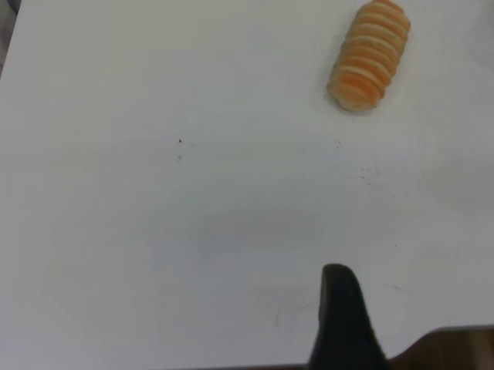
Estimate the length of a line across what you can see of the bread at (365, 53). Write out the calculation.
Physical span ≈ 6.1 cm
Edges: (343, 45), (396, 66)
Span in the image = √((396 - 343)² + (66 - 45)²) = 57 px
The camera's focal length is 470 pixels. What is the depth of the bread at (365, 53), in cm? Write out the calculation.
Distance = focal length × physical span / span in the image = 470 × 6.1 / 57 = 50.3 cm
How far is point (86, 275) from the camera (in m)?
0.436
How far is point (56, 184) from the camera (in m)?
0.478
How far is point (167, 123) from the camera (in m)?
0.508
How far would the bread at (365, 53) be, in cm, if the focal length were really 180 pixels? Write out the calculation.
Distance = focal length × physical span / span in the image = 180 × 6.1 / 57 = 19.3 cm
